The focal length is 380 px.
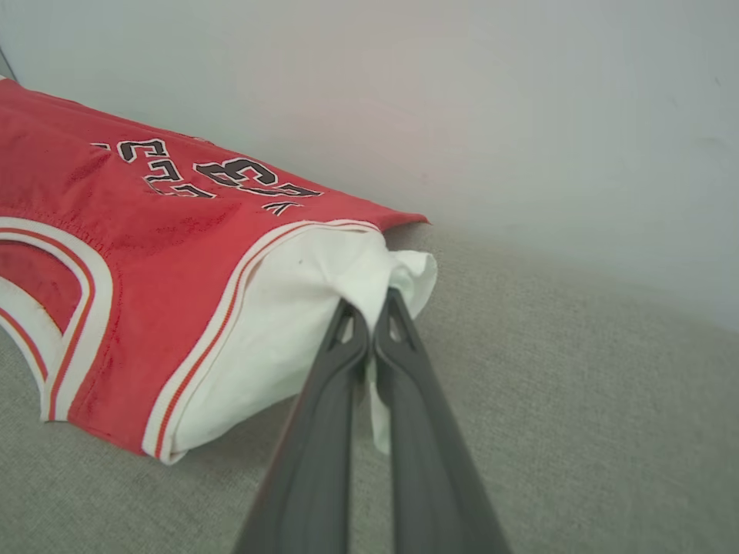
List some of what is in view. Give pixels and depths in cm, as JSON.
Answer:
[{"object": "garment", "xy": [69, 200], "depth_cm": 24.0}]

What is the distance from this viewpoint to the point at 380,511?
0.164 meters

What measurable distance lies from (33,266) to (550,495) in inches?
12.50

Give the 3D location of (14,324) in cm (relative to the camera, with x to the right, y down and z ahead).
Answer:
(-20.9, 2.8, 21.3)

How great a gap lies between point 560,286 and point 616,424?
11.2cm

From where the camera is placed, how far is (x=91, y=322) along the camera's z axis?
0.200 meters

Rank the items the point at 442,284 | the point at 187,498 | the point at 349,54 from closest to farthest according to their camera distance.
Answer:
the point at 187,498 → the point at 442,284 → the point at 349,54

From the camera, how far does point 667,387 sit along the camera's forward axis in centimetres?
22.4

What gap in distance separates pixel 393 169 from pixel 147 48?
44.6 cm

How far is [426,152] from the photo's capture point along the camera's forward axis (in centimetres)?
47.7

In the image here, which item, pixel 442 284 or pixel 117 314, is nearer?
pixel 117 314

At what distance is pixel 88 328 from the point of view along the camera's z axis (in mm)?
198

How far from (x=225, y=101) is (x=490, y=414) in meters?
0.580

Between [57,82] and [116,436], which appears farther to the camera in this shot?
[57,82]

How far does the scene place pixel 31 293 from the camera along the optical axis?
221 mm

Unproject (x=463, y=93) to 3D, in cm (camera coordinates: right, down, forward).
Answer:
(10.5, -20.4, 41.3)

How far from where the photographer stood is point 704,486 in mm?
182

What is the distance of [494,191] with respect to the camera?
0.468 meters
